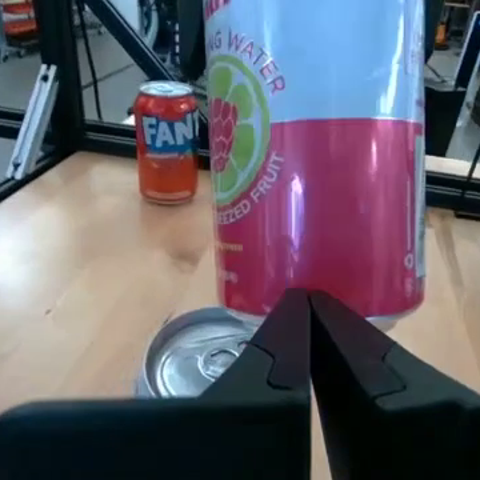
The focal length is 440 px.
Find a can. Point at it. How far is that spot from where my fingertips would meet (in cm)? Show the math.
Where the fingertips would meet: at (306, 313), depth ≈ 10.9 cm
Can: at (319, 159), depth ≈ 10.6 cm
Ahead = object depth - fingertip depth = 10.6 - 10.9 = -0.3 cm
Right of the fingertips ≈ 0.3 cm
Down from the fingertips ≈ -3.8 cm
Straight-line distance = √(ahead² + right² + down²) = √((-0.3)² + 0.3² + (-3.8)²) = 3.8 cm
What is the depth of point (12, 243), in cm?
39.7
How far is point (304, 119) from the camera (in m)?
0.105
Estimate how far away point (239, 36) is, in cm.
10.7
